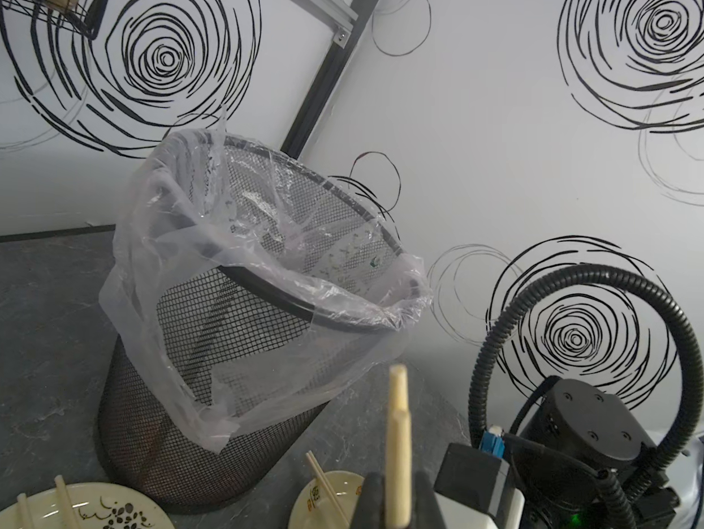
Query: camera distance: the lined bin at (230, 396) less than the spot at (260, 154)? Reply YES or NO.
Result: YES
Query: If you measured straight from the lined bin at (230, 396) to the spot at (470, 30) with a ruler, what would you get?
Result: 67.7 cm
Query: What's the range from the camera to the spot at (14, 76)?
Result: 44.5 cm
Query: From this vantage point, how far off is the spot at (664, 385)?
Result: 59.9 cm
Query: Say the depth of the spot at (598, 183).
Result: 60.0 cm
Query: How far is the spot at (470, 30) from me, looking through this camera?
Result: 65.6 cm
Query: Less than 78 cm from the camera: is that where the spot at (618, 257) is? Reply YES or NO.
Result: YES
